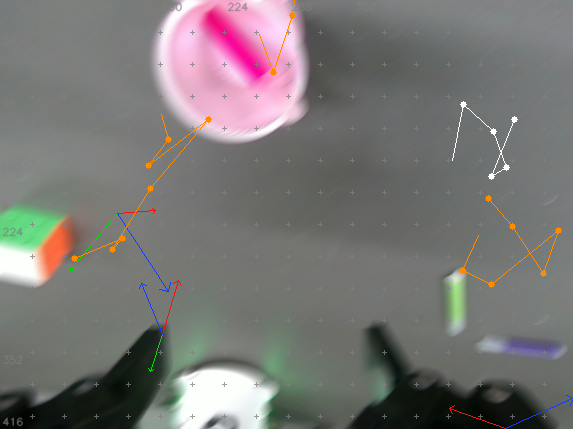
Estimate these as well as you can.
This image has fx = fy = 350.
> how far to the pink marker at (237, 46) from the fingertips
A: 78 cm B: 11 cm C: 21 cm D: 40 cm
C
